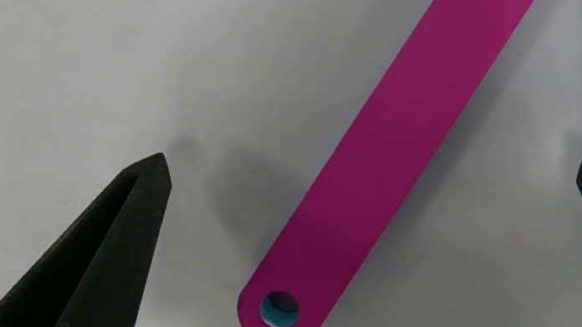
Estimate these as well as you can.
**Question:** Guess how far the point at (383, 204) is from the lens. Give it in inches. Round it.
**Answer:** 5

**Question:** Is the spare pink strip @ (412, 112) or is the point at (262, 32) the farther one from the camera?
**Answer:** point at (262, 32)

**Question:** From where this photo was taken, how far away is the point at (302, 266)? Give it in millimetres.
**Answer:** 124

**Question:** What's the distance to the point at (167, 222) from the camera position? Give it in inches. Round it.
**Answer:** 6

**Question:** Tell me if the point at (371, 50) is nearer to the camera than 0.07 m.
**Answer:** No.

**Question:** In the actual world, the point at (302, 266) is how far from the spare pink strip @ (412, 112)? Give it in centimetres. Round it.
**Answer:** 4

